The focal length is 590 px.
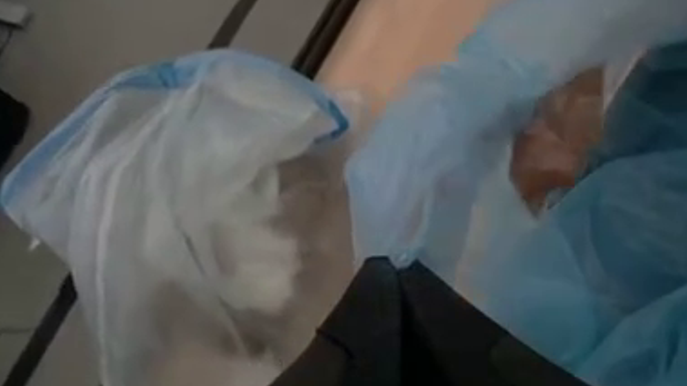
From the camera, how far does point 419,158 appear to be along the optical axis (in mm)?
191

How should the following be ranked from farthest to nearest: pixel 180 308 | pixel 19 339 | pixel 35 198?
1. pixel 19 339
2. pixel 35 198
3. pixel 180 308

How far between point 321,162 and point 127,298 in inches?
6.85

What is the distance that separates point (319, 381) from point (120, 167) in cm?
41.8

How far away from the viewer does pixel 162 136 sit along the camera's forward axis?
451mm

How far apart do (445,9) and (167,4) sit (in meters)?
1.655

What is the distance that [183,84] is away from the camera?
0.496 meters

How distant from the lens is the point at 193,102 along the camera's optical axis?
1.529 ft

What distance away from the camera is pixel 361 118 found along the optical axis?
1.749 feet

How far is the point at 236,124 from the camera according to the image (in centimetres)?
43.0

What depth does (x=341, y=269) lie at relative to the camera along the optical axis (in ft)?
1.584

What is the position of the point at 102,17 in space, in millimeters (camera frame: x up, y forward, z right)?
(625, 2072, -858)

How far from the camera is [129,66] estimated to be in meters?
1.926

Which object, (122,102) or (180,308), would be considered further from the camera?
(122,102)

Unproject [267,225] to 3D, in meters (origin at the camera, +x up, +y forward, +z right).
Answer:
(-0.024, 0.435, -0.056)

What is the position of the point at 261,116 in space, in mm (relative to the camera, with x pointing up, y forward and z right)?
(55, 426, -59)

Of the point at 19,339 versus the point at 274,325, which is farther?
the point at 19,339

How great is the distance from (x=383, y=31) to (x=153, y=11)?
5.390 feet

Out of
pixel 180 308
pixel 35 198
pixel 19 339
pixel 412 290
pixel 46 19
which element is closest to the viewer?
pixel 412 290

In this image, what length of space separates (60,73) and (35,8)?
39.7 centimetres

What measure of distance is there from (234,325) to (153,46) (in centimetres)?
170.7

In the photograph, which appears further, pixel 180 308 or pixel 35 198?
pixel 35 198

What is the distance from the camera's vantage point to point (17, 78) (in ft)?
6.808
